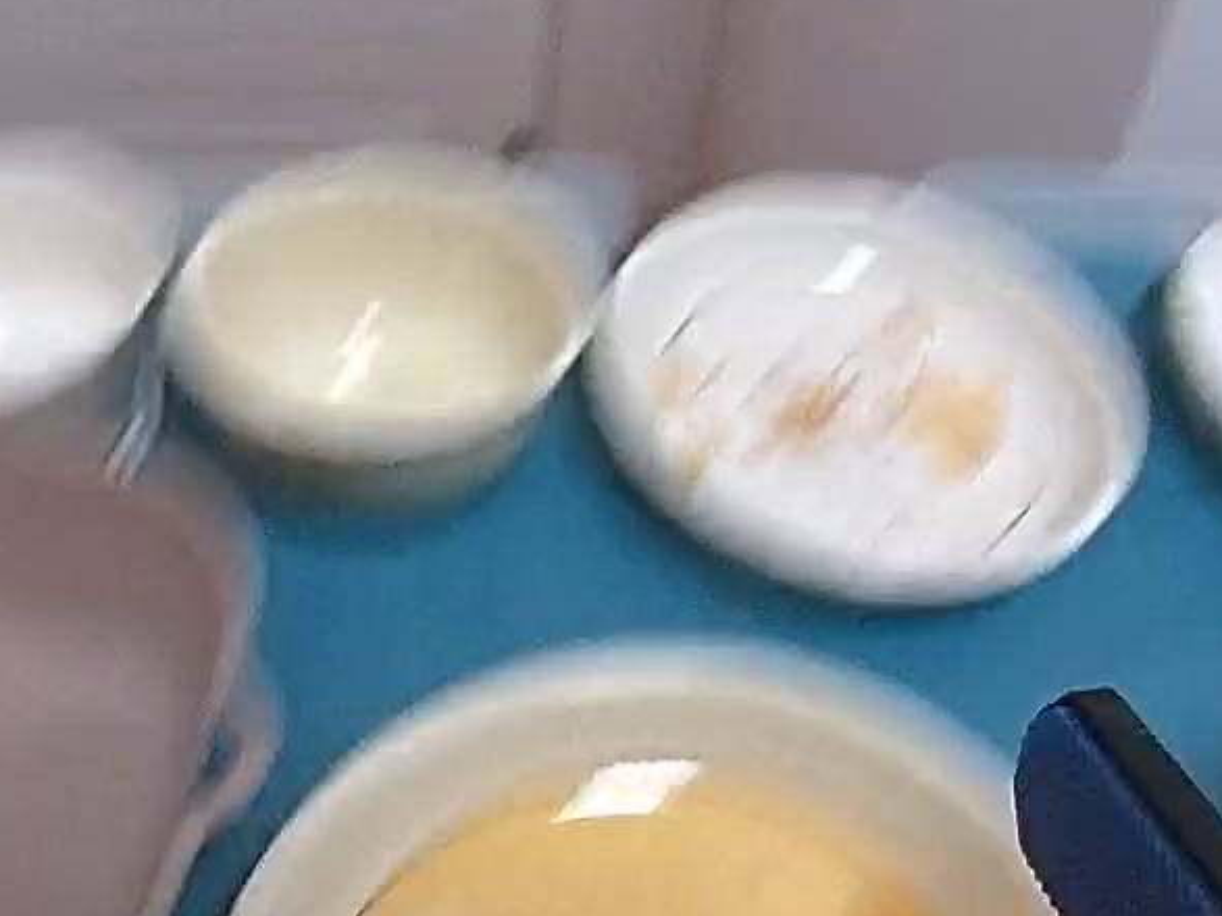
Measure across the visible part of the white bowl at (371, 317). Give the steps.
Real span ≈ 12.7 cm
Opposite edges: (191, 254), (570, 367)
Apparent span = √((570 - 191)² + (367 - 254)²) = 395 px
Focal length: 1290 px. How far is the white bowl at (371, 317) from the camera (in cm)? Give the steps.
Depth = focal length × real span / apparent span = 1290 × 12.7 / 395 = 41.5 cm
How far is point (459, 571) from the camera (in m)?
0.383
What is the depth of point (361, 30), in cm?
142.7
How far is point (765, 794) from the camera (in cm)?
30.2
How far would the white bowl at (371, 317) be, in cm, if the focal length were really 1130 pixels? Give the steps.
Depth = focal length × real span / apparent span = 1130 × 12.7 / 395 = 36.3 cm
